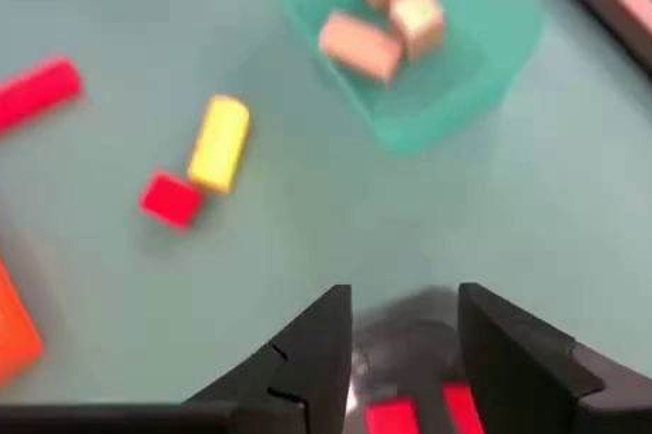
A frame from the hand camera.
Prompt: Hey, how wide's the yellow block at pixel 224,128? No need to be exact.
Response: ~3 centimeters

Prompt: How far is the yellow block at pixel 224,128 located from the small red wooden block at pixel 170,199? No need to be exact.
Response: ~6 centimeters

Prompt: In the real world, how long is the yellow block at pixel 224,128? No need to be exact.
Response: ~7 centimeters

